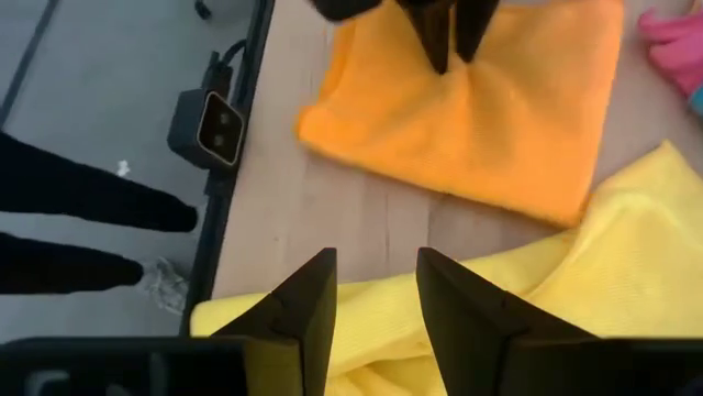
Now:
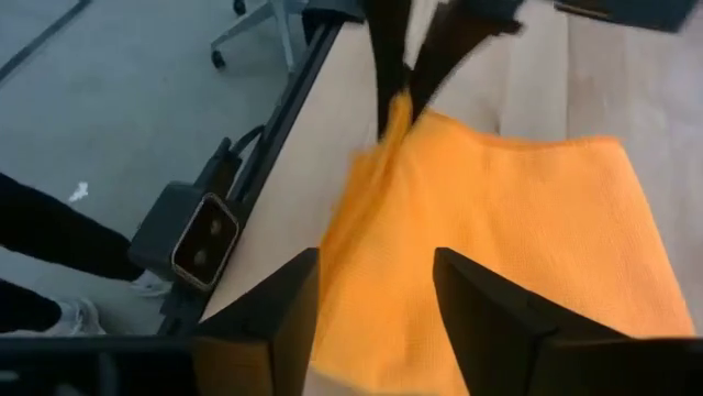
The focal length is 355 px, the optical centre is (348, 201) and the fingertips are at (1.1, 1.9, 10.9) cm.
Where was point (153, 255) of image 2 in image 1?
[183, 141]
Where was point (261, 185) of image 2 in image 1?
[253, 94]
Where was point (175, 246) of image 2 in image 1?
[197, 131]
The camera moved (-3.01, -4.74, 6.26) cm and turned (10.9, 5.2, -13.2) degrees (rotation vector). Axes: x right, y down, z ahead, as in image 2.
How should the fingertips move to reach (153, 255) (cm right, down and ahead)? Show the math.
In image 1: (183, 141)
Lens distortion: small
Corrected for the turn = (183, 141) rotated by (-10.9, -5.2, 13.2) degrees = (158, 167)
Disparity in y = 167 - 255 = -88 px
Pixels from centre = 167 - 201 = -34 px
Depth = (focal length × move down - pixels from centre × move ahead) / disparity = (355 × (-4.74) - (-34) × 6.26) / (-88) = (-1682.7 - (-212.84)) / (-88) = -1469.86 / (-88) = 16.7 cm
Right of the camera = (x - centre x) × depth / focal length = (153 - 348) × 16.7 / 355 = -9.2 cm
Down from the camera = (y - centre y) × depth / focal length = (255 - 201) × 16.7 / 355 = 2.5 cm
From the fingertips = (right, down, depth) - fingertips = (-9.2, 2.5, 16.7) - (1.1, 1.9, 10.9) = (-10.3, 0.6, 5.8) cm
Between the fingers? no
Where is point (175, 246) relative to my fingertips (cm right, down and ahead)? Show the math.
In image 1: (197, 131)
Lens distortion: small
Corrected for the turn = (197, 131) rotated by (-10.9, -5.2, 13.2) degrees = (175, 161)
Disparity in y = 161 - 246 = -85 px
Pixels from centre = 161 - 201 = -40 px
Depth = (focal length × move down - pixels from centre × move ahead) / disparity = (355 × (-4.74) - (-40) × 6.26) / (-85) = (-1682.7 - (-250.4)) / (-85) = -1432.3 / (-85) = 16.9 cm
Right of the camera = (x - centre x) × depth / focal length = (175 - 348) × 16.9 / 355 = -8.2 cm
Down from the camera = (y - centre y) × depth / focal length = (246 - 201) × 16.9 / 355 = 2.1 cm
From the fingertips = (right, down, depth) - fingertips = (-8.2, 2.1, 16.9) - (1.1, 1.9, 10.9) = (-9.3, 0.2, 6.0) cm
Between the fingers? no
